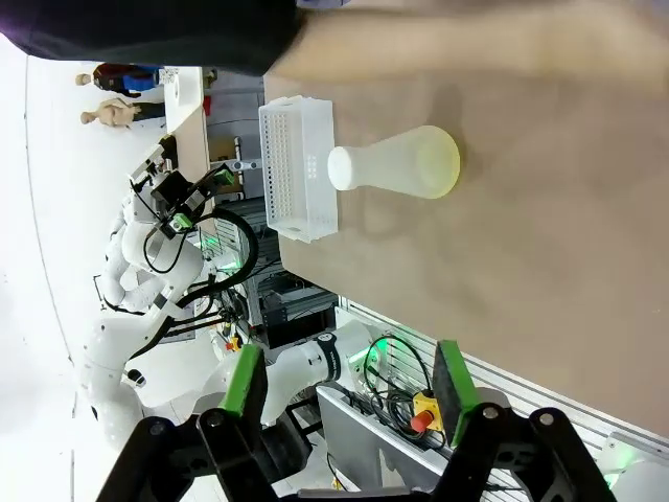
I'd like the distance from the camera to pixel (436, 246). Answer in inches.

About 22.1 in.

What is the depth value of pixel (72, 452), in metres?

Depth: 2.861 m.

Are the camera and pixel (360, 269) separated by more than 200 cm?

no

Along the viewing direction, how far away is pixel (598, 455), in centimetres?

Roughly 46.9 cm.

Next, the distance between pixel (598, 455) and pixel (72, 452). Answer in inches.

About 169.9 in.

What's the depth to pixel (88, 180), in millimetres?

It's about 3845 mm away.

